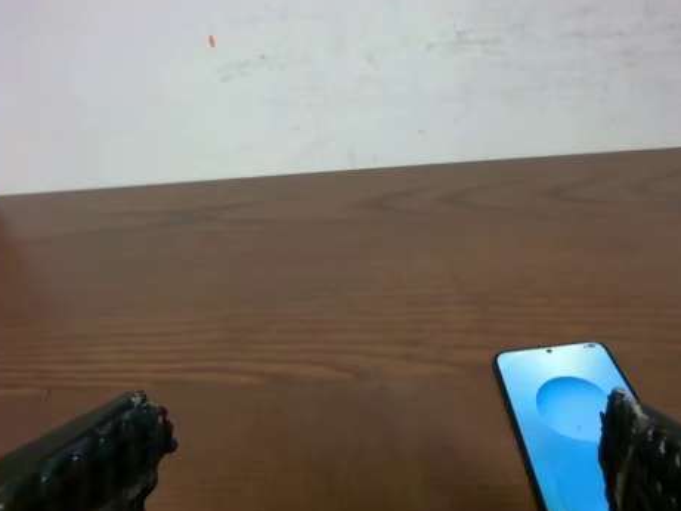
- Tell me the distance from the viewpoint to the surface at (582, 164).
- 54.5 cm
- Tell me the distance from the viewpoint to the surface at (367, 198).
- 53.7 cm
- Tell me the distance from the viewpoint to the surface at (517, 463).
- 25.0 cm
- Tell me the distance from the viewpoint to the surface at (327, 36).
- 52.9 cm
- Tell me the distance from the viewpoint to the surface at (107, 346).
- 38.4 cm
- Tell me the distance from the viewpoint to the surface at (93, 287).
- 45.6 cm
